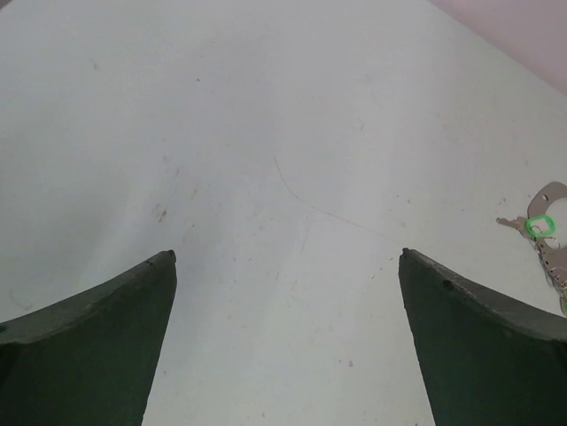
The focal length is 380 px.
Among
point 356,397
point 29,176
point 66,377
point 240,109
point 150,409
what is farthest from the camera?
point 240,109

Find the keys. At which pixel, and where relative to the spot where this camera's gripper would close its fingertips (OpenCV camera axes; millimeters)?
(540, 225), offset (287, -5, 268)

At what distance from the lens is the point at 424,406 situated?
0.920 feet

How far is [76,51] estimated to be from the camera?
28.9 cm

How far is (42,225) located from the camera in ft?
0.766

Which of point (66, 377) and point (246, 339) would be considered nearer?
point (66, 377)

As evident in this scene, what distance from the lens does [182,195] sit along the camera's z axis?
27.5 centimetres

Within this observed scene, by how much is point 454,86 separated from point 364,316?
0.328 metres

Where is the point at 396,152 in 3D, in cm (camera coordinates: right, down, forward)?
(11.3, -6.0, 37.7)

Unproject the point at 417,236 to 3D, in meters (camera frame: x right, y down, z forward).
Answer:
(0.122, 0.021, 0.344)

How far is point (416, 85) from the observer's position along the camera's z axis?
435mm

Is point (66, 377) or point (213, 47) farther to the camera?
point (213, 47)

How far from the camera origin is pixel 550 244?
0.414 meters

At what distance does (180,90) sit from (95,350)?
0.850ft

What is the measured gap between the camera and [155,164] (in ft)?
0.906

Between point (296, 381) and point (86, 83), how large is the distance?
259 millimetres

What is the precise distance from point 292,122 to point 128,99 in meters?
0.135

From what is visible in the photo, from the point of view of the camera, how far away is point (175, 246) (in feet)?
0.850
